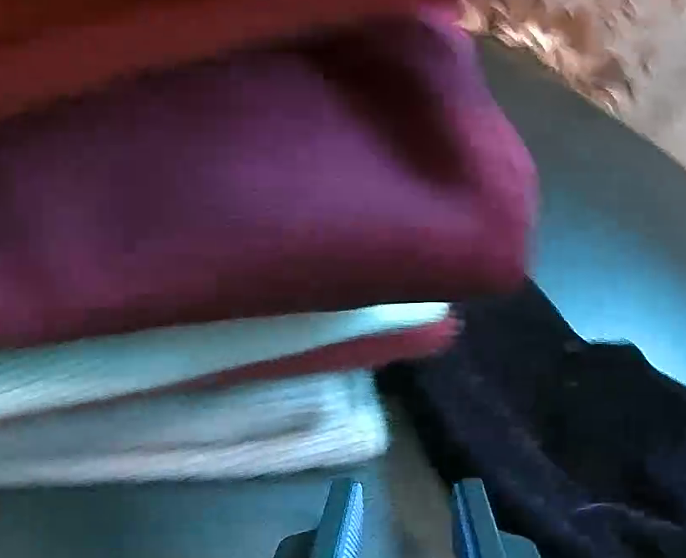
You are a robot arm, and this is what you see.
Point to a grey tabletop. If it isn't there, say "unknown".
column 685, row 274
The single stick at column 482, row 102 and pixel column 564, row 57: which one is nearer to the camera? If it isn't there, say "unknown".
unknown
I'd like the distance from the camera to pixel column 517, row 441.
Approximately 14.8 centimetres
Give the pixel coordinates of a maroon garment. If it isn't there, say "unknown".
column 184, row 207
